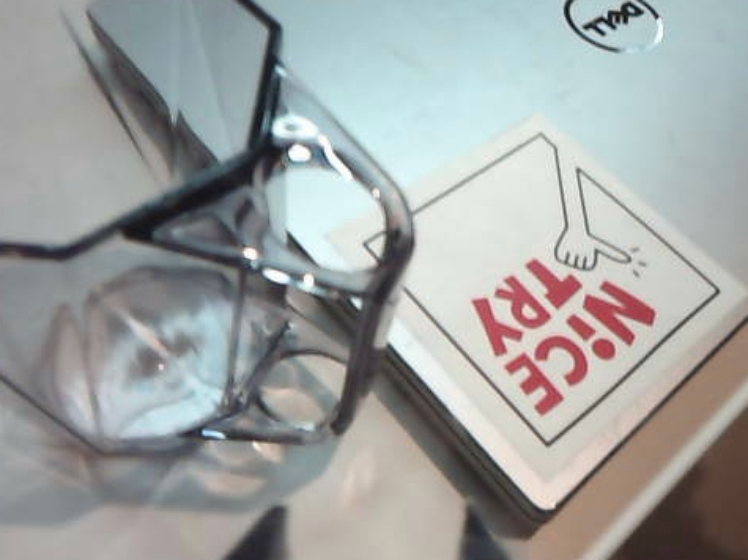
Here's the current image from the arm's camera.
- Which half of the photo could you skip when looking for the white sticker @ 550,299, left or right?
- left
- If the camera were level and pointing due north, would the white sticker @ 550,299 be toward the west or east?
- east
